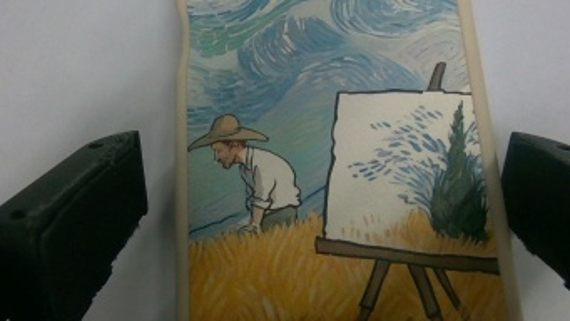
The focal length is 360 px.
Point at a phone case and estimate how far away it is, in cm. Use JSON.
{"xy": [341, 216], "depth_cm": 9.2}
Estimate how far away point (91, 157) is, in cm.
7.3
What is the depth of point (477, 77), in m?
0.096
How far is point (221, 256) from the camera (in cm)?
9.4
